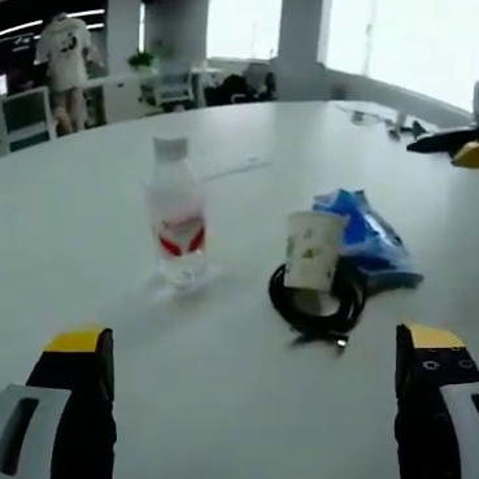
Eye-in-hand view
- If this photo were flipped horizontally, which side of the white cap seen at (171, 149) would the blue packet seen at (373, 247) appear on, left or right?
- Left
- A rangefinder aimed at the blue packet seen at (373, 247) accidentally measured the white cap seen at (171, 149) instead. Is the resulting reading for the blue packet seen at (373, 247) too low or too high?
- Too low
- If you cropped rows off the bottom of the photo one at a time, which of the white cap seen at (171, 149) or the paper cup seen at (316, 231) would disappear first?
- The paper cup
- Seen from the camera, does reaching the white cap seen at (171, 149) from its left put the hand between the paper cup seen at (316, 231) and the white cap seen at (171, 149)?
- No
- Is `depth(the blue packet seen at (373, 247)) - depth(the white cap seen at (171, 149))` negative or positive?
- Positive
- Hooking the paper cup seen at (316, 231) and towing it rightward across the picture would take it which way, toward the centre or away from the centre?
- Away from the centre
